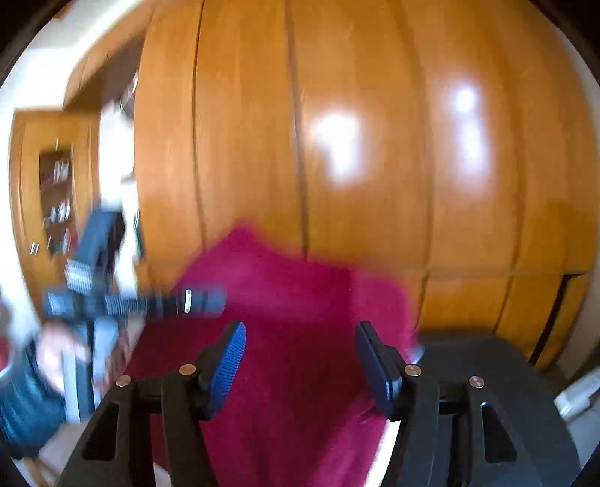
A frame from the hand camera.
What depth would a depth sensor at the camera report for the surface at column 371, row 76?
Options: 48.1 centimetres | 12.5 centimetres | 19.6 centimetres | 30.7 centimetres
48.1 centimetres
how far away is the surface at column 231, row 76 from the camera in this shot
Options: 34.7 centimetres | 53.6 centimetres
53.6 centimetres
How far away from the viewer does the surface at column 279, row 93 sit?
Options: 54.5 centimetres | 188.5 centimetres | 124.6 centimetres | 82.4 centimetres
54.5 centimetres
